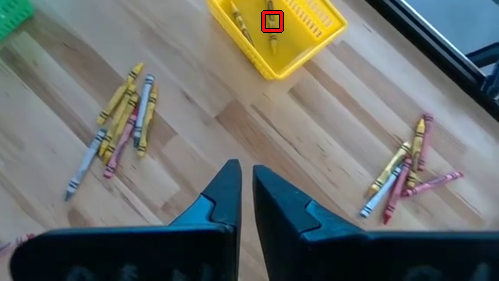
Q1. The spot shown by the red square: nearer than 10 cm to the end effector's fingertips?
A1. no

